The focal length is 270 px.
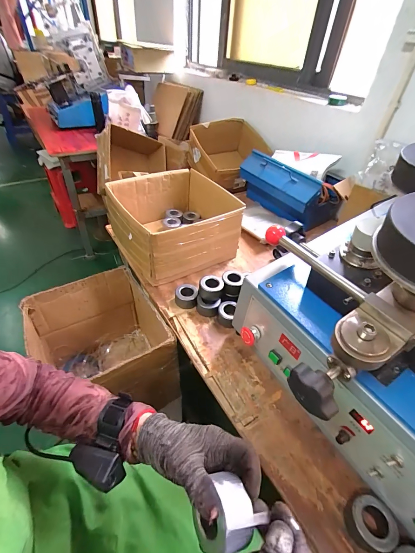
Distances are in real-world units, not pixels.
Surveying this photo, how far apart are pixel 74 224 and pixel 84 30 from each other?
3.932ft

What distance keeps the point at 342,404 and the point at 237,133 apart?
52.32 inches

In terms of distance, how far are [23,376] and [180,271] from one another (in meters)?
0.470

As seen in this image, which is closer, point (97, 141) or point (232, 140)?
point (232, 140)

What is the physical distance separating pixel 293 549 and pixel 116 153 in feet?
5.357

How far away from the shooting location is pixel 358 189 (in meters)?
0.844

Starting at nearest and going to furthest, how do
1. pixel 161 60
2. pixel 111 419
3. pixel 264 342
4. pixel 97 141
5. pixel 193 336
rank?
pixel 111 419, pixel 264 342, pixel 193 336, pixel 97 141, pixel 161 60

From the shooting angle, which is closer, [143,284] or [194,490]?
[194,490]

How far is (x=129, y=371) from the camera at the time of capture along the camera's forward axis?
0.593 m

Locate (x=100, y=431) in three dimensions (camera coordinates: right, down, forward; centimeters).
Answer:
(-13.6, 19.7, 34.0)

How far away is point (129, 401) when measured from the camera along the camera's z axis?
35.1 centimetres

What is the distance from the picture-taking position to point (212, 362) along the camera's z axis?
59.3cm

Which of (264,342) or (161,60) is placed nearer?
(264,342)

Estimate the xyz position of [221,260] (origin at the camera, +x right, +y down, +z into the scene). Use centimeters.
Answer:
(4.5, -5.2, 84.7)

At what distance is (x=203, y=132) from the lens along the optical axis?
1.376 m

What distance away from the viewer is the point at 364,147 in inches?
39.57

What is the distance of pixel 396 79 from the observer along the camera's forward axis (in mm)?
819

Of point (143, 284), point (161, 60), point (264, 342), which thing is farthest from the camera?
point (161, 60)

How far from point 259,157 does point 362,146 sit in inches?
15.29

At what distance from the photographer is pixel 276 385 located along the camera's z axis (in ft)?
1.837

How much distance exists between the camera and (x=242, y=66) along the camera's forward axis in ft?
4.618

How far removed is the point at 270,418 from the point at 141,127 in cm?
165.9

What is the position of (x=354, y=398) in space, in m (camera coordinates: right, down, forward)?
(0.218, 0.182, 0.397)
